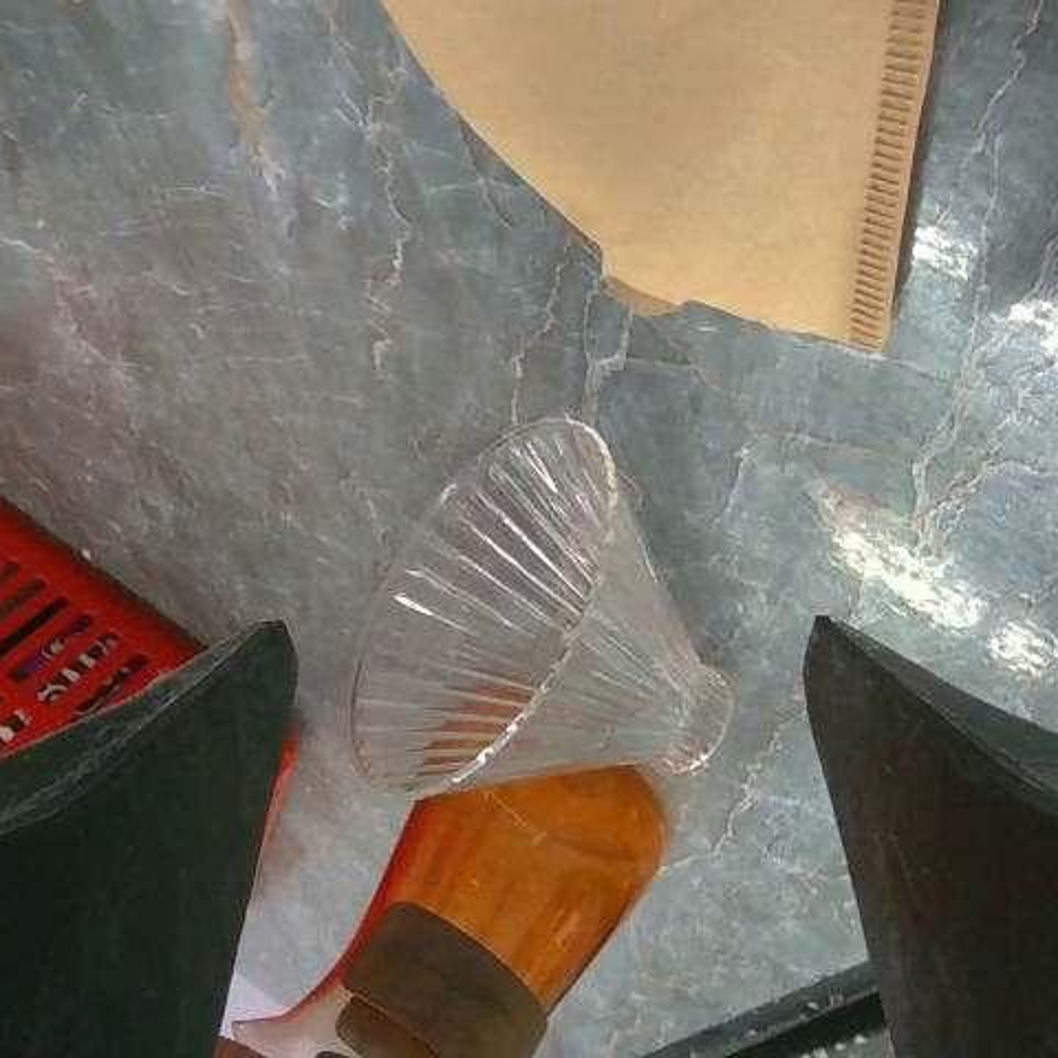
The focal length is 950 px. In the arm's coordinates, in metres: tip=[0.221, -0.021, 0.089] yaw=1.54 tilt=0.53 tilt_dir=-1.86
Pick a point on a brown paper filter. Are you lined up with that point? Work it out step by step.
Brown paper filter: pixel (704, 120)
Going straight down, the gripper lands at: (739, 381)
Gap right in the picture ~ -0.012 m
Gap up in the picture ~ 0.054 m
Picture right, in the arm's axes = (cos(yaw), sin(yaw)) = (cos(1.54), sin(1.54)) = (0.031, 1.000)
Picture up, in the arm's axes = (-sin(yaw), cos(yaw)) = (-1.000, 0.031)
Move = gap right * picture right + gap up * picture up = -0.012 * (0.031, 1.000) + 0.054 * (-1.000, 0.031) = (-0.054, -0.010) m
Target = tip + move = (0.221, -0.021) + (-0.054, -0.010) = (0.167, -0.031) m
Length of the move = sqrt((-0.054)**2 + (-0.010)**2) = 0.055 m
Lined up (within 0.02 m)? 0.055 >= 0.02, so no
